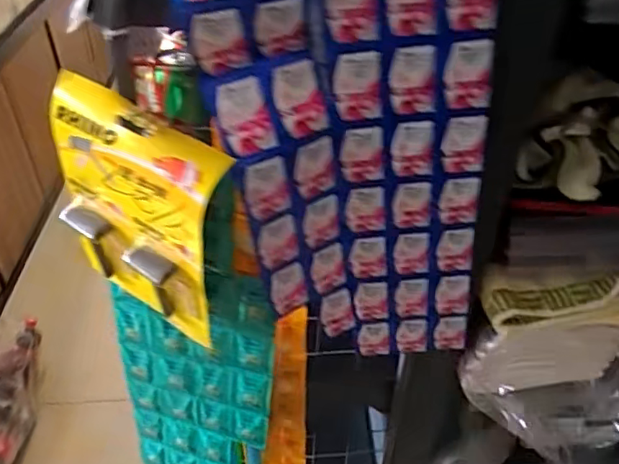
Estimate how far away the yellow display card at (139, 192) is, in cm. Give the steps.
Opposite edges: (61, 70), (209, 346)
Physical span ~ 28.9 cm
Span in the image = sqrt((209 - 61)**2 + (346 - 70)**2) = 313 px
Focal length ~ 550 px
Distance = focal length * physical span / span in the image = 550 * 28.9 / 313 = 50.8 cm
